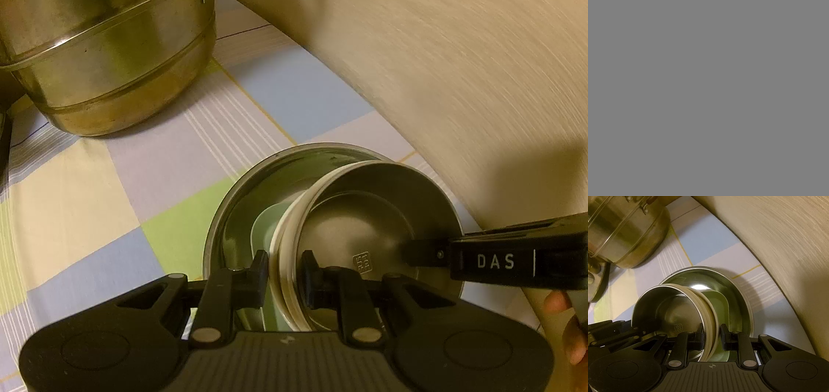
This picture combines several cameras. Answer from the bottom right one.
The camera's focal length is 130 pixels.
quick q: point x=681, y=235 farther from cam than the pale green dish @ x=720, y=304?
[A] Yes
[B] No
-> [A] Yes
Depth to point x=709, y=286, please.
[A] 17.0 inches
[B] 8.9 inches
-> [B] 8.9 inches
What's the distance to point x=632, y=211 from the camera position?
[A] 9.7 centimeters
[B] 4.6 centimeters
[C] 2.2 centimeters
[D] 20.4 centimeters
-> [D] 20.4 centimeters
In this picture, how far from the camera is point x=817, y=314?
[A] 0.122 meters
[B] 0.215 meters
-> [A] 0.122 meters
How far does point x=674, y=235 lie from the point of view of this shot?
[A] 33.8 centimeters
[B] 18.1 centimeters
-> [A] 33.8 centimeters
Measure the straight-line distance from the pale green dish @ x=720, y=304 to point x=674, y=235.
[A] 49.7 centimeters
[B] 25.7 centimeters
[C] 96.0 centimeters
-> [B] 25.7 centimeters
